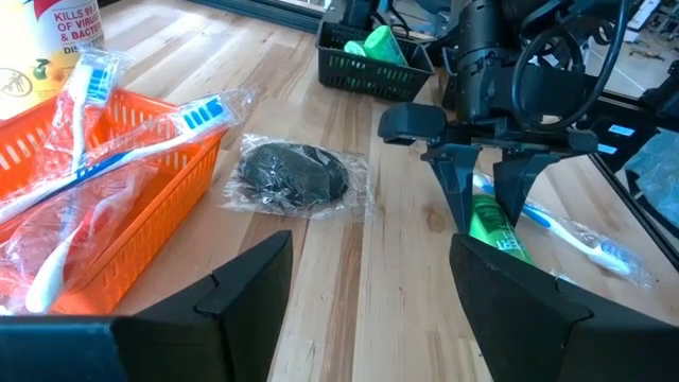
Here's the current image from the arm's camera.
* **depth at the green bottle located at (x=491, y=228):** 11.2 inches.
* **the orange basket located at (x=175, y=189) side-to-side offset relative to the gripper:** Left by 4.3 inches.
* **forward reach from the jaw tips to the orange basket located at (x=175, y=189):** 3.8 inches.
* **L/R of the green bottle located at (x=491, y=228) w.r.t. gripper:** Right.
